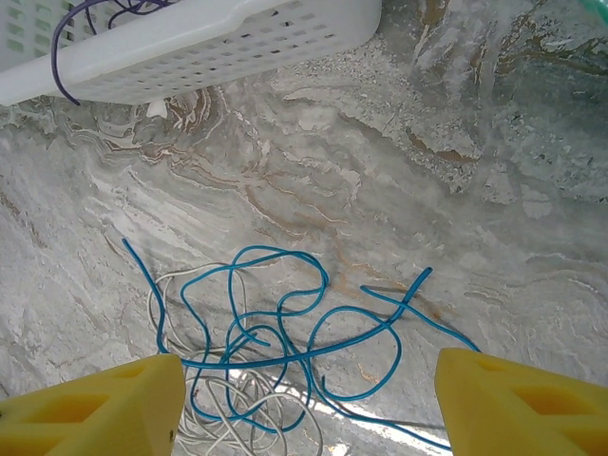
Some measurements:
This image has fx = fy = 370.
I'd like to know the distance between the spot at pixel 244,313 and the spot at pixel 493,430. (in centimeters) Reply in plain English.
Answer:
Roughly 16.5 cm in a straight line.
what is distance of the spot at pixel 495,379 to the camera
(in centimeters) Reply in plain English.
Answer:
I'd estimate 7.3 cm.
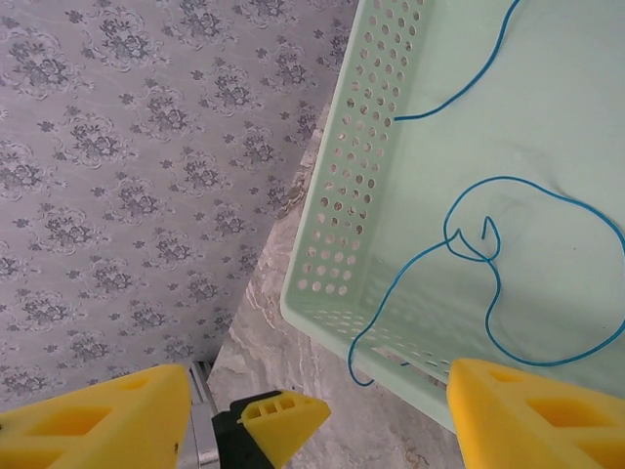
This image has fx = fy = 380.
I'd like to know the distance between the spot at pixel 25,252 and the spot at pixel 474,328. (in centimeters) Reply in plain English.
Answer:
Roughly 48.8 cm in a straight line.
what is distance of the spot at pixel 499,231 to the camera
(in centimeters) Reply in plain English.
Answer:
I'd estimate 27.1 cm.
